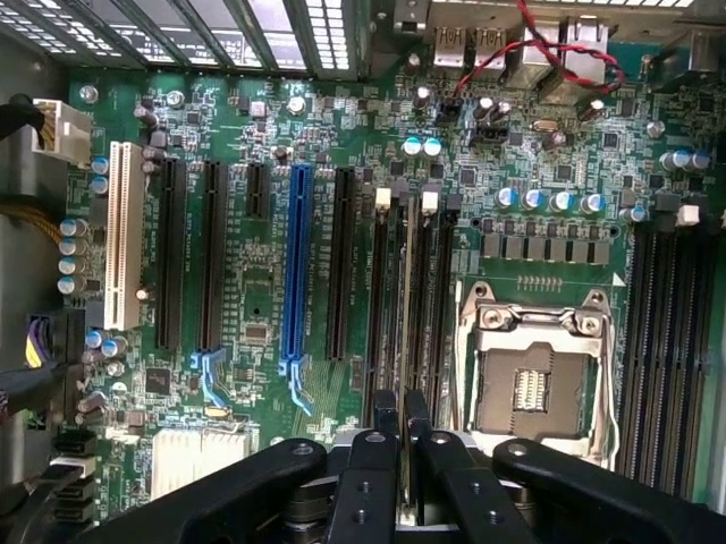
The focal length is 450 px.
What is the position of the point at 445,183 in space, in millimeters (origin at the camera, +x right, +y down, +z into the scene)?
(39, -45, 211)

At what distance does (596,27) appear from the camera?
178 millimetres

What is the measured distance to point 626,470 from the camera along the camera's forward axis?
0.213 m

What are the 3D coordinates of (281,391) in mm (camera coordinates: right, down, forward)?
(-39, 56, 217)

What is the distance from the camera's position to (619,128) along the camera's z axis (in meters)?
0.209

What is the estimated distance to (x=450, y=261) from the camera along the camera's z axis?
0.208 metres

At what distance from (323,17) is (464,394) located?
0.170 meters

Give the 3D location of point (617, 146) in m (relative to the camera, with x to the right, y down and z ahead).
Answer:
(0.121, -0.062, 0.209)

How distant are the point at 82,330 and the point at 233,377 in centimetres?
7.5

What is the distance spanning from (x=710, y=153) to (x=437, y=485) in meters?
0.216

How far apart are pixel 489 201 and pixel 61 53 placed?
8.12 inches

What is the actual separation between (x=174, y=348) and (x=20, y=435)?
8.1 cm

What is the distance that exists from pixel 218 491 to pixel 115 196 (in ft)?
0.526

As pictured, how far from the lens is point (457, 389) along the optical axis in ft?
0.687

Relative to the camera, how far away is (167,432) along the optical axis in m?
0.211

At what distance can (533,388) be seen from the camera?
214mm

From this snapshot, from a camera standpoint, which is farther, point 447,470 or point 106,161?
point 106,161

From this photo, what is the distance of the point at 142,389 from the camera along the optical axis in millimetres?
218

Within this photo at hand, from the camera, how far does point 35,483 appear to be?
8.24 inches

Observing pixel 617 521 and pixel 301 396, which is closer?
pixel 617 521

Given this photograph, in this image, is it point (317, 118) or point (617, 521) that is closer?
point (617, 521)
